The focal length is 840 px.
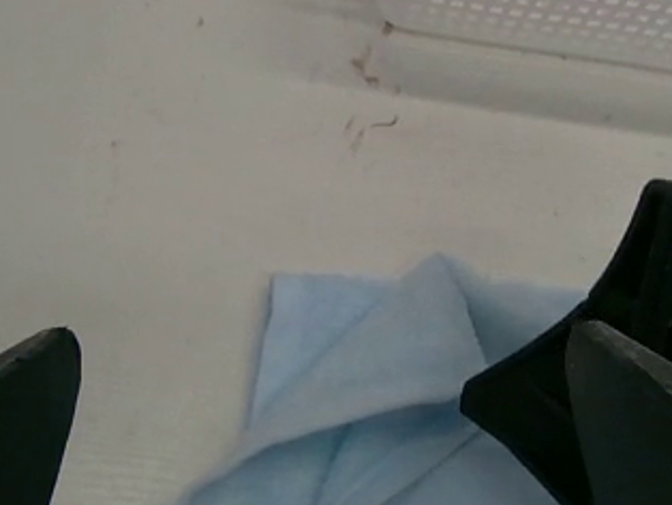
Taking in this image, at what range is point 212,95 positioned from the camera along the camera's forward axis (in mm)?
447

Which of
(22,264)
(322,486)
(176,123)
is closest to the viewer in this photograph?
(322,486)

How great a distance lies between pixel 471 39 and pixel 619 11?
0.09 meters

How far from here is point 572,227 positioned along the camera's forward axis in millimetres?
431

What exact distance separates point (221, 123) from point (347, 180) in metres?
0.07

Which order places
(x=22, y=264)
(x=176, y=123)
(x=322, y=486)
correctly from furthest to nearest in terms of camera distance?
(x=176, y=123) > (x=22, y=264) > (x=322, y=486)

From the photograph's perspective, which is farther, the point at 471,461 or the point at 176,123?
the point at 176,123

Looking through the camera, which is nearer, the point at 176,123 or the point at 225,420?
the point at 225,420

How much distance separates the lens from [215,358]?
390mm

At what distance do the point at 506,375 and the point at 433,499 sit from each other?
0.356 feet

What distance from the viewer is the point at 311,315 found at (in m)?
0.40

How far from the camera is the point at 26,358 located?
12.8cm

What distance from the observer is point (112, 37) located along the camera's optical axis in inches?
18.01

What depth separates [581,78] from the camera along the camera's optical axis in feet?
1.55

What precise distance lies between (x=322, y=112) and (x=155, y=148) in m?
0.09

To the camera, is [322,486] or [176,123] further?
[176,123]

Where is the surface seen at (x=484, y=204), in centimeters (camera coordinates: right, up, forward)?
(7.8, 2.5, 43.3)

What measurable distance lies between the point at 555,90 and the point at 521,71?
22mm

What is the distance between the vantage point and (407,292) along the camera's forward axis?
1.226 feet

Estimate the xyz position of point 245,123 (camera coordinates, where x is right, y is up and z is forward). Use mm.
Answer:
(-48, 69, 442)

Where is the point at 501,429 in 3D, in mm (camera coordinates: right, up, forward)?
(56, -59, 282)

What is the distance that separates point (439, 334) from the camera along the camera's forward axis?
358mm

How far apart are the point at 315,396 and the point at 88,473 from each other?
102 mm
